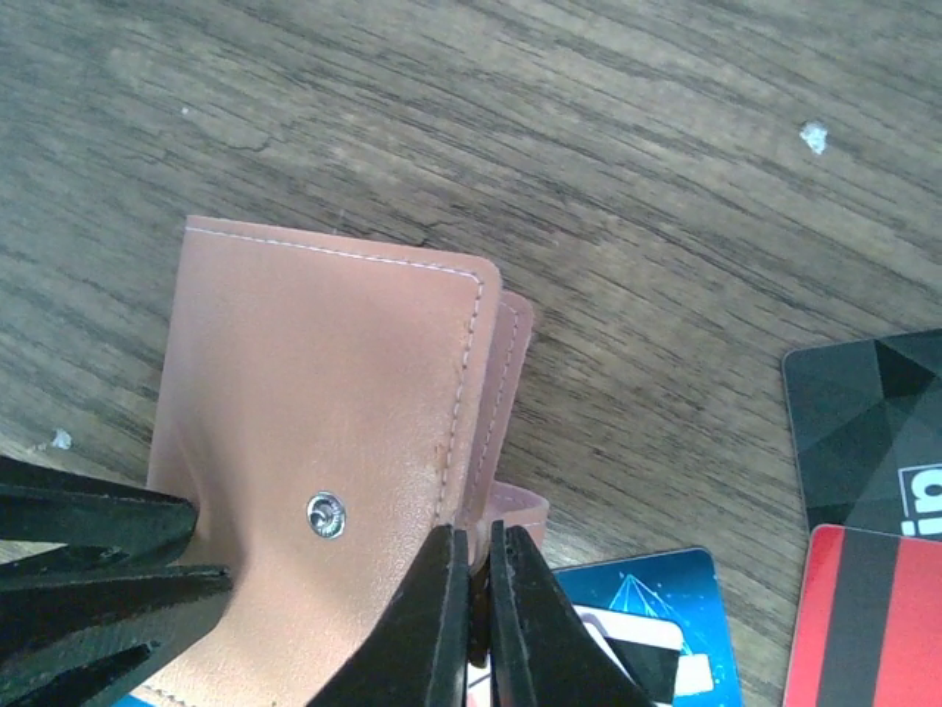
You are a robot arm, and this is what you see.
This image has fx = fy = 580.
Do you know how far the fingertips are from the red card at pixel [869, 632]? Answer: 90 millimetres.
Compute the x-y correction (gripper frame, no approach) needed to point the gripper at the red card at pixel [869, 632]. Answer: 83 millimetres to the right; 33 millimetres down.
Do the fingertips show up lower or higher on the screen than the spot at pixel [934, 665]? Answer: Higher.
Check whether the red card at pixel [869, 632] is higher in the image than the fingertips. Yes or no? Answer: No.
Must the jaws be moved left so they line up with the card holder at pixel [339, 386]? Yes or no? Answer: Yes.
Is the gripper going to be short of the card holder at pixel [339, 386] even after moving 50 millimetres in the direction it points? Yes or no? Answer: No.
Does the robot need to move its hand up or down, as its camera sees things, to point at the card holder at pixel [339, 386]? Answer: Up.
